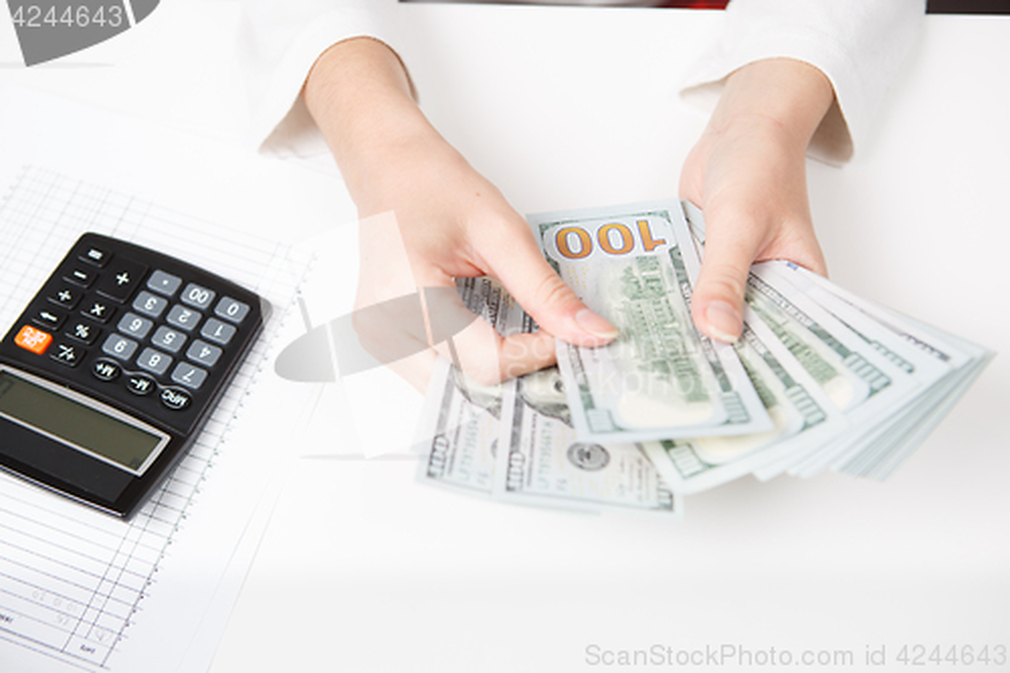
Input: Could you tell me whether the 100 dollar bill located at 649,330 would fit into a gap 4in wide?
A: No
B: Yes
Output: B
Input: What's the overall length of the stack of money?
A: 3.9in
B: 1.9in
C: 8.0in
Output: C
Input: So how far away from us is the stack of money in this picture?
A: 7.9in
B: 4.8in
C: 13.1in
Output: C
